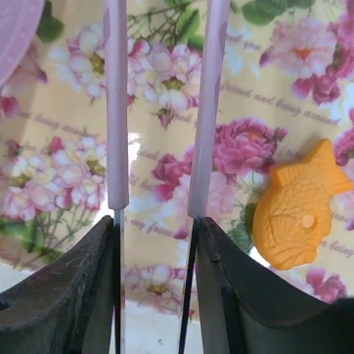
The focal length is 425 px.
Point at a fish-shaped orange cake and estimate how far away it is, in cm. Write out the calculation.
Location: (296, 204)
Edges: (266, 186), (332, 220)
Size in the image = √((332 − 266)² + (220 − 186)²) = 74 px
Physical size ≈ 3.4 cm
Distance = focal length × physical size / size in the image = 425 × 3.4 / 74 = 19.5 cm
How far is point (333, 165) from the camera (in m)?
0.200
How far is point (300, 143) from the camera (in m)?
0.210
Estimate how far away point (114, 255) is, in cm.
12.5
